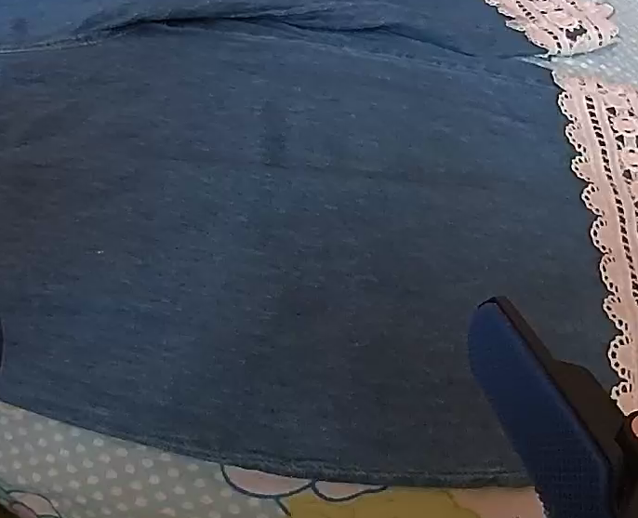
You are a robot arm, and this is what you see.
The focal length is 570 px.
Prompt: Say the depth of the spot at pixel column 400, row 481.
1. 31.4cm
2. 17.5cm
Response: 2.

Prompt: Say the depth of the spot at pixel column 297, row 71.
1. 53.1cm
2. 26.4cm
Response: 2.

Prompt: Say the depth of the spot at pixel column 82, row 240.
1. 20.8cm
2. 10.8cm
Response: 1.

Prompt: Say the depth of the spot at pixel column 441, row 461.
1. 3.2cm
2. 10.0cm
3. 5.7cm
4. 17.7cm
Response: 4.

